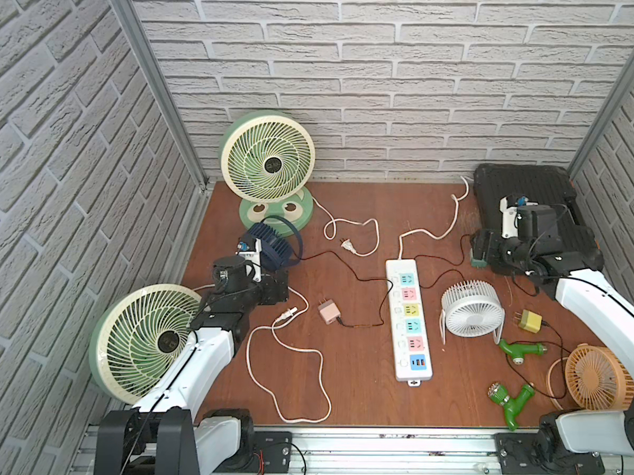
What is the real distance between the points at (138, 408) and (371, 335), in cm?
55.4
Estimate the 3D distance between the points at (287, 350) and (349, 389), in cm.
16.7
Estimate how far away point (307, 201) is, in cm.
115.1
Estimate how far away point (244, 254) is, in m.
0.77
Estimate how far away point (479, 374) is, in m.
0.86
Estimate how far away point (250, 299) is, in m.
0.74
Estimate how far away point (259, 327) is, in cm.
91.3
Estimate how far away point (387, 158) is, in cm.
119.8
